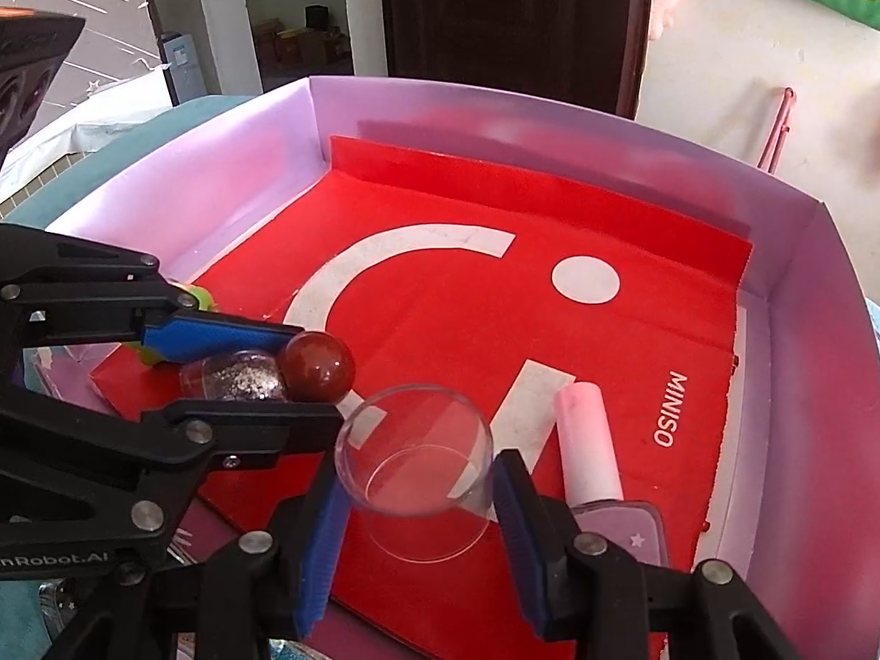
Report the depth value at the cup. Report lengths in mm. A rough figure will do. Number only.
102
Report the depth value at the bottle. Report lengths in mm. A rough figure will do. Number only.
125
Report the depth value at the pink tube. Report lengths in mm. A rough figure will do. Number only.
121
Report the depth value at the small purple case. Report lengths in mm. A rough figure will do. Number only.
101
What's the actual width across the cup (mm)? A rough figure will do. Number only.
36
